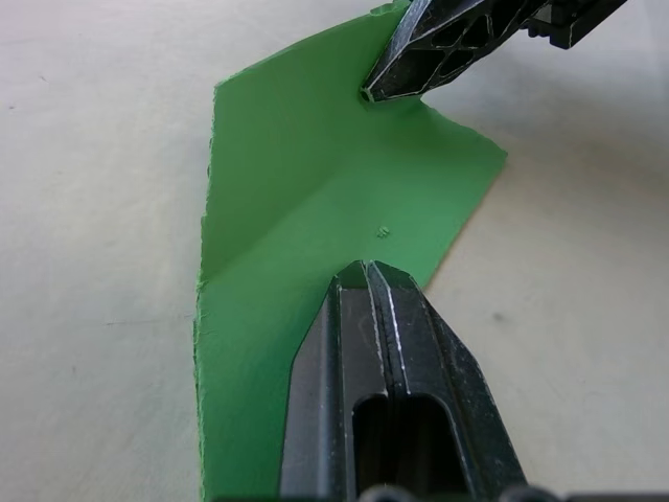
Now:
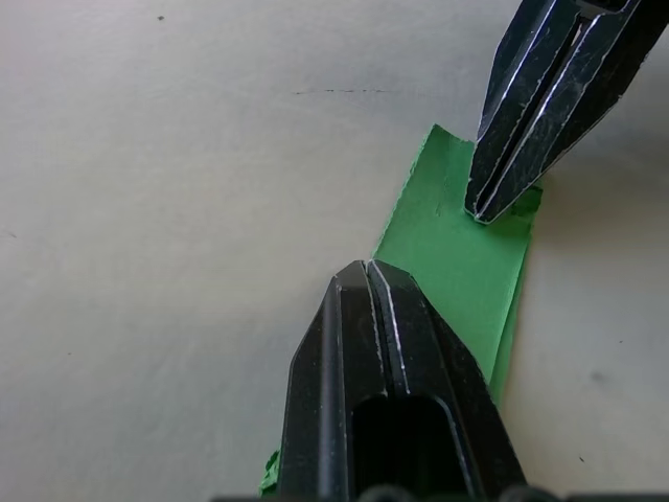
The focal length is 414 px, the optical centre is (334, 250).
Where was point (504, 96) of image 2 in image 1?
moved
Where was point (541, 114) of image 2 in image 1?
moved
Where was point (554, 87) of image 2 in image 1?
moved
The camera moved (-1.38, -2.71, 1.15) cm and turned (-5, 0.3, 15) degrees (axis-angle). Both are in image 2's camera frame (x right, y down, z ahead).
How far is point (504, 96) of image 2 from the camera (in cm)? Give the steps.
Same point in image 1: it moved, so can't triangulate
Estimated depth ≈ 10.1 cm
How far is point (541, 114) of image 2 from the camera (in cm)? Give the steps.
Same point in image 1: it moved, so can't triangulate
Estimated depth ≈ 9.6 cm
